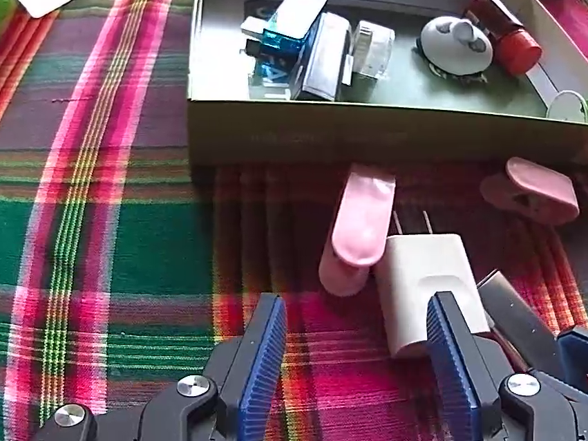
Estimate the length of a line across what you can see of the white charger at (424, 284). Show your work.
True size ≈ 3.4 cm
Endpoints: (379, 298), (471, 270)
Size in the image = √((471 − 379)² + (298 − 270)²) = 96 px
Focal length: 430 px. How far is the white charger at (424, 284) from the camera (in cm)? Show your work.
Distance from the camera = focal length × true size / size in the image = 430 × 3.4 / 96 = 15.2 cm
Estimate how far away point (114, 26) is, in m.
0.20
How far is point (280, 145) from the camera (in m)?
0.16
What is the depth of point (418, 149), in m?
0.18
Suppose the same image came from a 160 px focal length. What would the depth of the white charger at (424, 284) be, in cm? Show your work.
Distance from the camera = focal length × true size / size in the image = 160 × 3.4 / 96 = 5.7 cm
